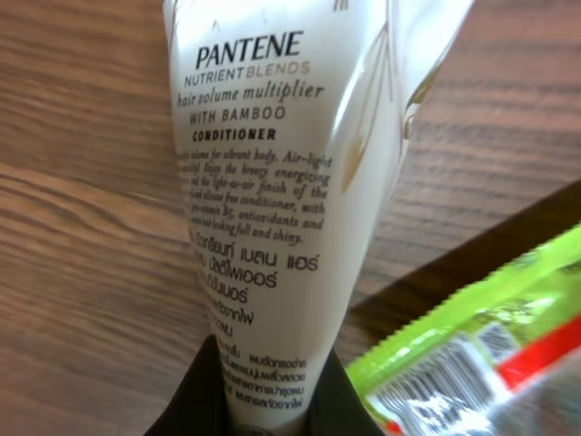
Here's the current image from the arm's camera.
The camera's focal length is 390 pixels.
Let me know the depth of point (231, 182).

6.4 centimeters

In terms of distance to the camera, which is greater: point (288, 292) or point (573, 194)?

point (573, 194)

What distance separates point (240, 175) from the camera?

6.3 centimeters

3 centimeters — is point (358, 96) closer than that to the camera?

no

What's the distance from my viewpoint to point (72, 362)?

16.3 centimeters

